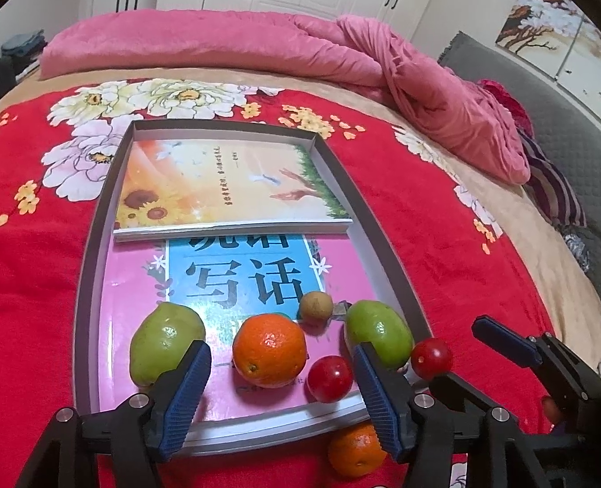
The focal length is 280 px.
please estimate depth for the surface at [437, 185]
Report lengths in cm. 39 cm
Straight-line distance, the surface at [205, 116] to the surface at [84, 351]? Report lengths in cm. 31 cm
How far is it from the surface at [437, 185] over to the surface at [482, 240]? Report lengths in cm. 11 cm
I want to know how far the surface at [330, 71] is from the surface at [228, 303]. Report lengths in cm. 67 cm
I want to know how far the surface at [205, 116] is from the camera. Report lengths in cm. 32 cm
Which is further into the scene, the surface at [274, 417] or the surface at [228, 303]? the surface at [228, 303]
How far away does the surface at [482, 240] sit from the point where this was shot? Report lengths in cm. 34 cm
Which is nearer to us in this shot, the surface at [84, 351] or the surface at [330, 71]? the surface at [84, 351]
